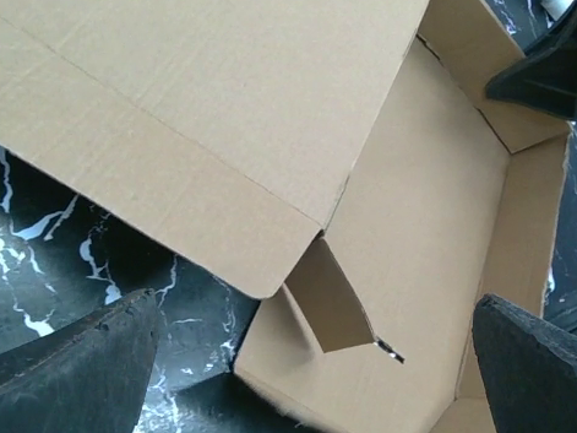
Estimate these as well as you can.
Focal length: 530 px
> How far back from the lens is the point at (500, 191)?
Somewhere near 47.0 cm.
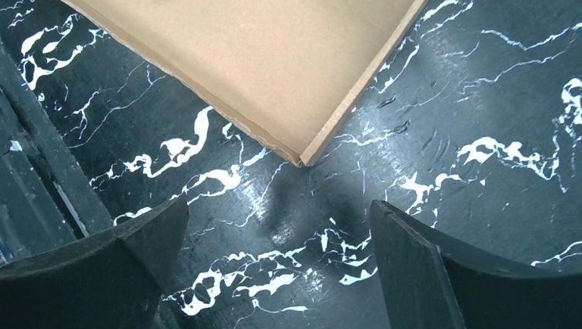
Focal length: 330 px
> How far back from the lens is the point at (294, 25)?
Somewhere near 24.6 cm.
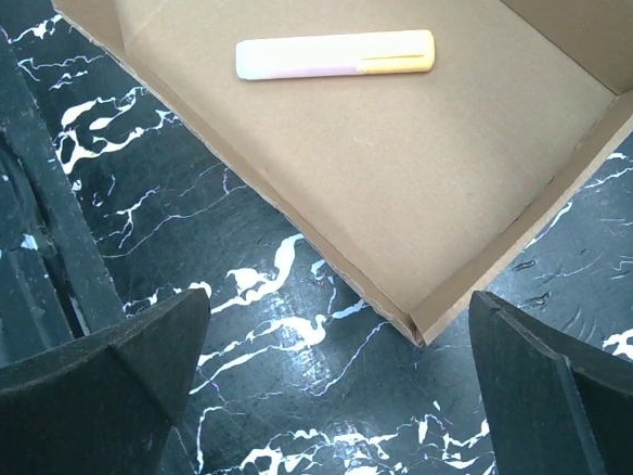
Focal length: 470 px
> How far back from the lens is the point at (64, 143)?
Somewhere near 32.0 cm.
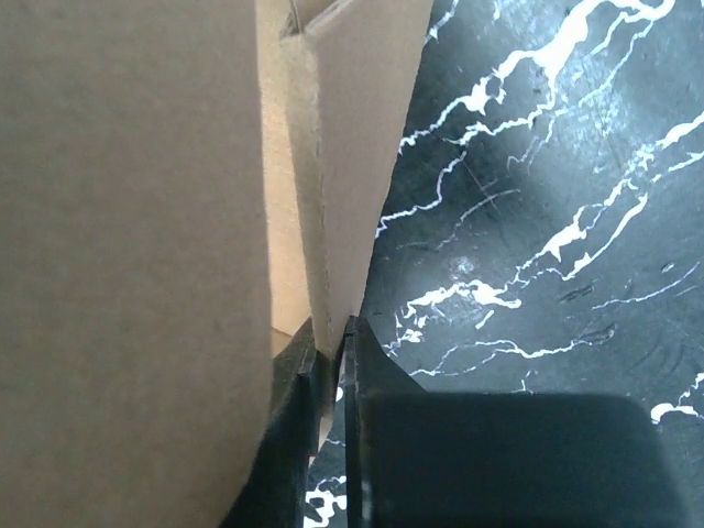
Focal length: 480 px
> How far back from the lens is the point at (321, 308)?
Somewhere near 11.6 cm.
